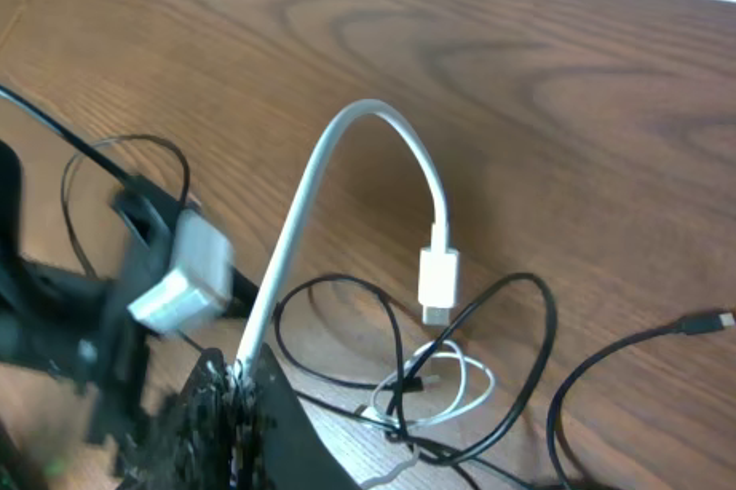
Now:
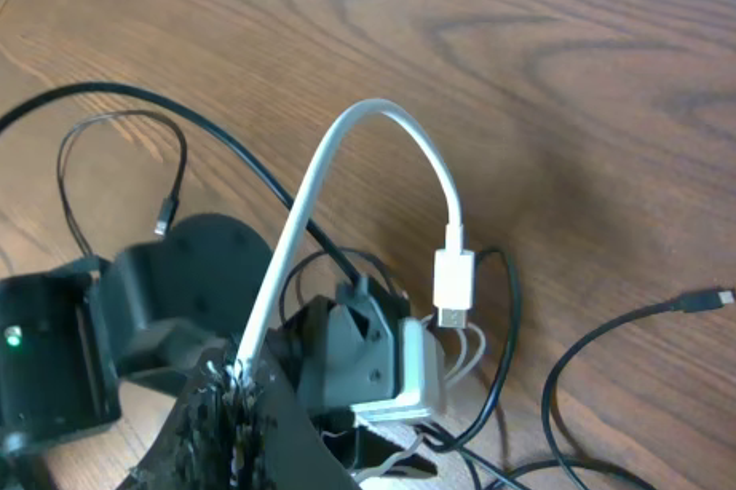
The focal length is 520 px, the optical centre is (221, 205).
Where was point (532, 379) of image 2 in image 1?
[537, 402]
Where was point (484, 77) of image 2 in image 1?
[481, 102]
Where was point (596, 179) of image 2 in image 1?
[594, 202]
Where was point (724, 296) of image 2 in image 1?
[725, 318]
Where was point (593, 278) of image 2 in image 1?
[594, 300]
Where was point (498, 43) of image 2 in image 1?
[495, 69]
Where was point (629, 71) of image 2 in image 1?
[623, 95]
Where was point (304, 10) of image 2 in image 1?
[303, 36]
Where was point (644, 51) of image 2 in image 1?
[637, 77]
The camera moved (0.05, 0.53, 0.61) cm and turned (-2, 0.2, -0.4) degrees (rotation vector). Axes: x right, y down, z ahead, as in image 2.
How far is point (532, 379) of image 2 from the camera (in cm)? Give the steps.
Match in image 1: (537, 402)
Lens distortion: small
Without the rotation = (537, 402) rotated by (2, -0.2, 0.4) degrees = (529, 383)
Shift in y = 383 - 379 = 4 px, too small to triangulate
Depth ≈ 38.1 cm
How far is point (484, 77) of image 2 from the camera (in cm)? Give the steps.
Match in image 1: (481, 102)
Lens distortion: small
Without the rotation = (481, 102) rotated by (2, -0.2, 0.4) degrees = (481, 85)
Shift in y = 85 - 77 = 8 px, too small to triangulate
Depth ≈ 45.3 cm
